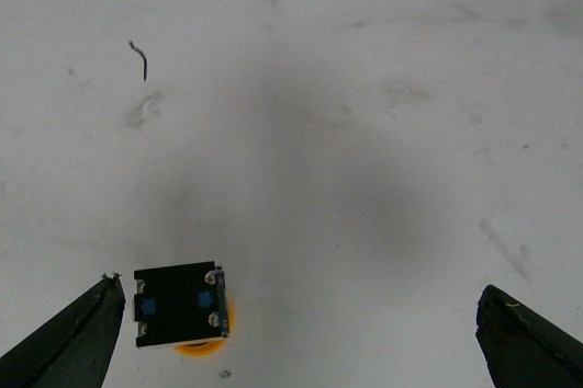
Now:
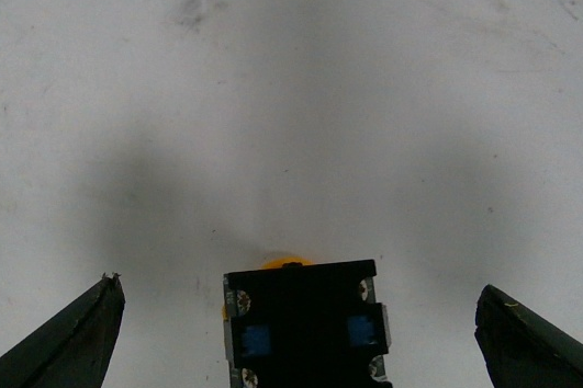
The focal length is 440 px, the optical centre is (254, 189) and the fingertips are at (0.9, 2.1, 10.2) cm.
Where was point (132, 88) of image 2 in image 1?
[93, 169]
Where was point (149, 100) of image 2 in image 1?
[105, 177]
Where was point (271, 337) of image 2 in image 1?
[156, 304]
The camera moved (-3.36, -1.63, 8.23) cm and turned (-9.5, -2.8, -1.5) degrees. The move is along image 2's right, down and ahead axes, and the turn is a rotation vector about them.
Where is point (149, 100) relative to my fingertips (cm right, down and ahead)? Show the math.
In image 1: (105, 177)
Lens distortion: small
With the camera's turn undone = (105, 177) rotated by (9.5, 2.8, 1.5) degrees = (127, 100)
Shift in x = 127 − 149 = -22 px
Pixels from centre = 127 − 254 = -127 px
Depth = (focal length × move right − pixels from centre × move ahead) / shift = (440 × (-3.36) − (-127) × 8.23) / (-22) = (-1478.4 − (-1045.21)) / (-22) = -433.19 / (-22) = 19.7 cm
Right of the camera = (x − centre x) × depth / focal length = (149 − 254) × 19.7 / 440 = -4.7 cm
Down from the camera = (y − centre y) × depth / focal length = (100 − 189) × 19.7 / 440 = -4.0 cm
From the fingertips = (right, down, depth) − fingertips = (-4.7, -4.0, 19.7) − (0.9, 2.1, 10.2) = (-5.6, -6.1, 9.5) cm
Would the fingertips close on that exact spot? no
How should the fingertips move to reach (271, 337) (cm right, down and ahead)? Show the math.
In image 1: (156, 304)
Lens distortion: small
With the camera's turn undone = (156, 304) rotated by (9.5, 2.8, 1.5) degrees = (179, 226)
Shift in y = 226 − 337 = -111 px
Pixels from centre = 226 − 189 = 37 px
Depth = (focal length × move down − pixels from centre × move ahead) / shift = (440 × (-1.63) − 37 × 8.23) / (-111) = (-717.2 − 304.51) / (-111) = -1021.71 / (-111) = 9.2 cm
Right of the camera = (x − centre x) × depth / focal length = (271 − 254) × 9.2 / 440 = 0.4 cm
Down from the camera = (y − centre y) × depth / focal length = (337 − 189) × 9.2 / 440 = 3.1 cm
From the fingertips = (right, down, depth) − fingertips = (0.4, 3.1, 9.2) − (0.9, 2.1, 10.2) = (-0.5, 1.0, -1.0) cm
Would the fingertips close on that exact spot? yes
